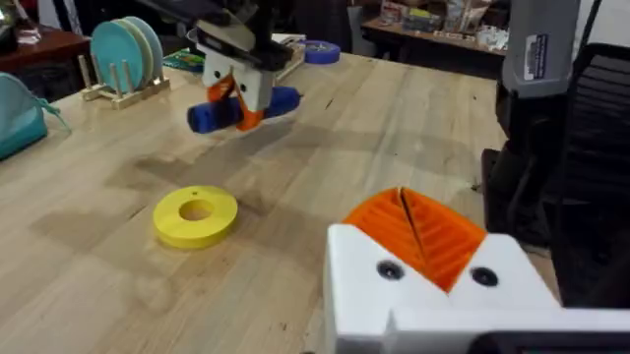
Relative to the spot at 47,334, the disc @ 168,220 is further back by 0.09 metres.
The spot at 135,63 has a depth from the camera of 0.61 metres.
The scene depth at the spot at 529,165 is 0.42 metres.
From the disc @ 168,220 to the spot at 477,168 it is 0.44 metres.
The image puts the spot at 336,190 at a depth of 0.47 metres.
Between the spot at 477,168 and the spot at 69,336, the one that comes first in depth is the spot at 69,336.
